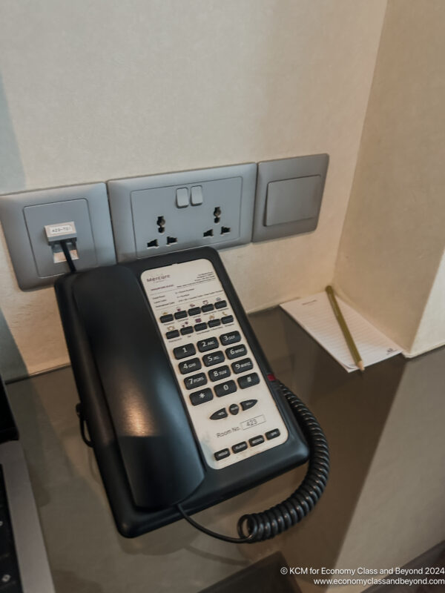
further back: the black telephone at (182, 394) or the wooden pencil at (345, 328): wooden pencil
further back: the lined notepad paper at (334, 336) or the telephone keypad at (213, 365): lined notepad paper
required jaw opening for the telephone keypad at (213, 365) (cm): 6.5
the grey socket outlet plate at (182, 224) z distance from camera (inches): 20.9
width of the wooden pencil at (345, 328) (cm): 0.7
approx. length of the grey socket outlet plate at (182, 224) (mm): 130
